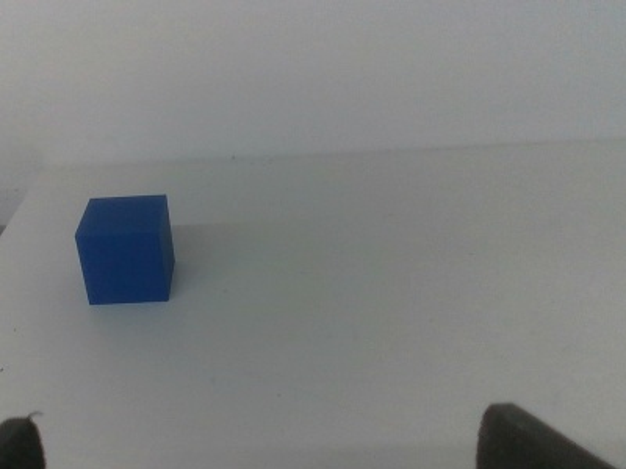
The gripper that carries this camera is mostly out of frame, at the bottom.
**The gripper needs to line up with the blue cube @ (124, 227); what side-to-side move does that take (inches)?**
Left 3 in

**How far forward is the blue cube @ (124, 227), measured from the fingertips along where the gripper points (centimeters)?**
Around 29 cm

